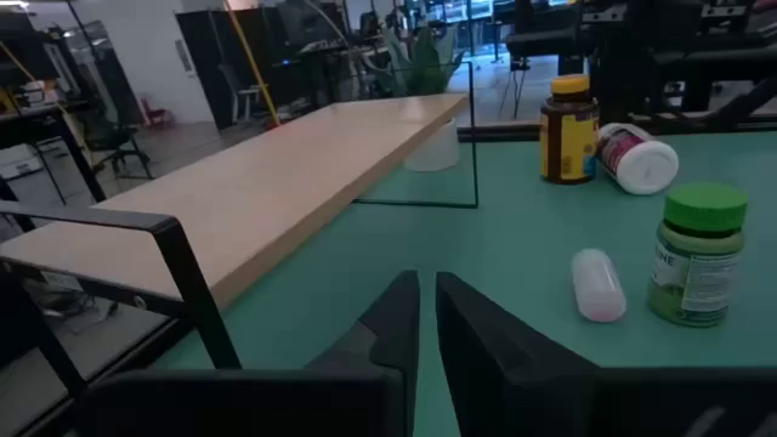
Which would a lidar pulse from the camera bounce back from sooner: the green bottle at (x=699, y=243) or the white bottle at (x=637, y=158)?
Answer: the green bottle
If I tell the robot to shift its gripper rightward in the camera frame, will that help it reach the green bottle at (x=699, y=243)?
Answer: yes
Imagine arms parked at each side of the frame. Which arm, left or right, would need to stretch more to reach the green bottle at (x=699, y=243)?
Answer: left
